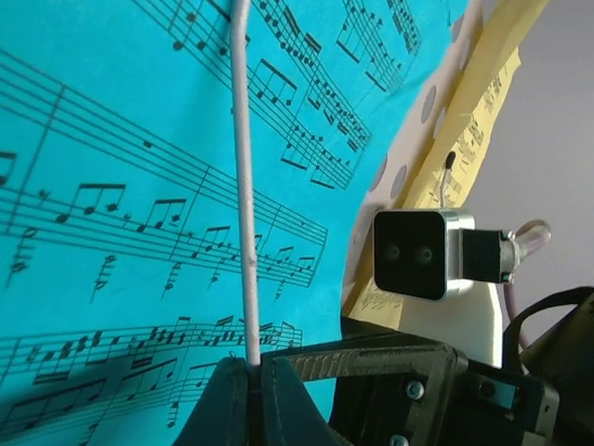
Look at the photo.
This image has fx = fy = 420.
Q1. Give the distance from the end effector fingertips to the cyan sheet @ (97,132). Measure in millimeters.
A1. 63

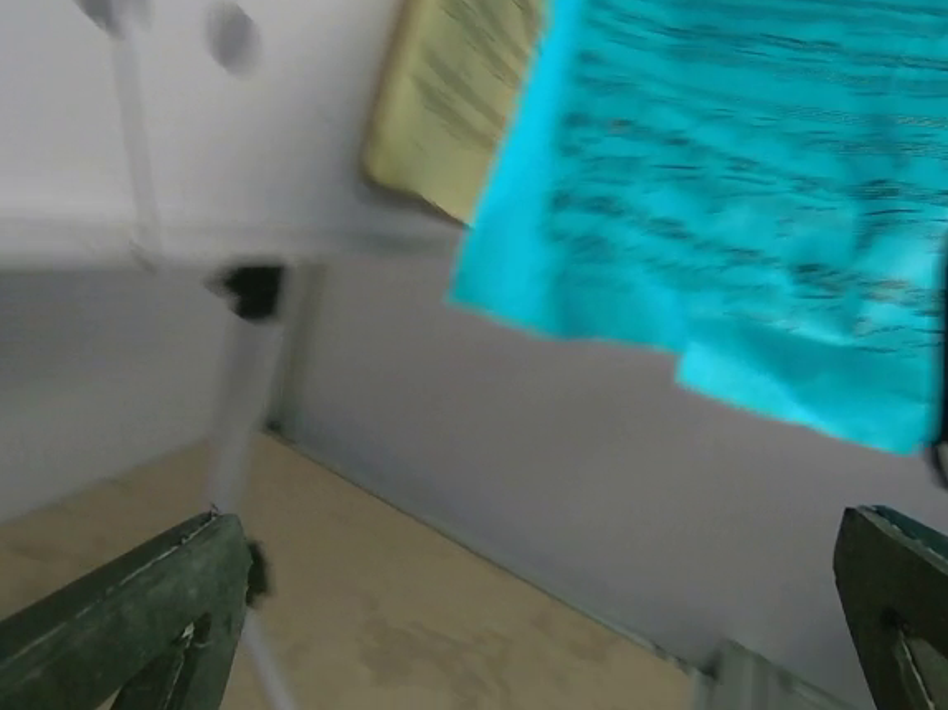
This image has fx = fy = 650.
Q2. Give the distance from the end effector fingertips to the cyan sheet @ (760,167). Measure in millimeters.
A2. 185

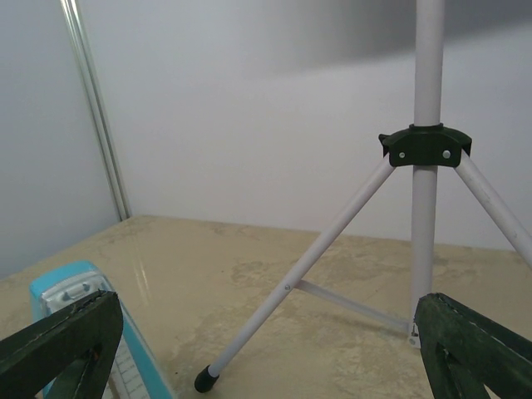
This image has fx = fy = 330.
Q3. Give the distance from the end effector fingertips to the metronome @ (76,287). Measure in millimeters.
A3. 159

